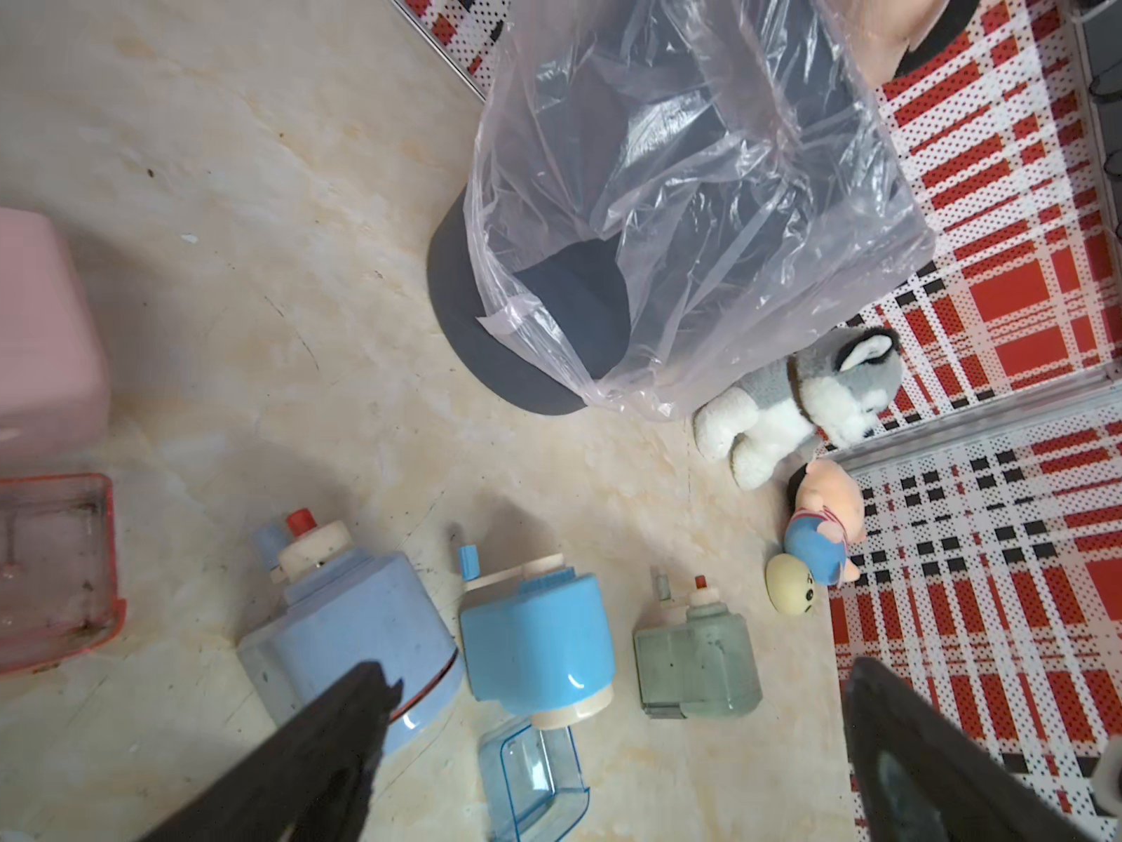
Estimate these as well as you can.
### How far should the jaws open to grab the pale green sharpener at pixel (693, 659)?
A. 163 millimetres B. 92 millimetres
B

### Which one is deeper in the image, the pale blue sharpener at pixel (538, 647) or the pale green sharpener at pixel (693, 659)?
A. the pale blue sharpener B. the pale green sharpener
B

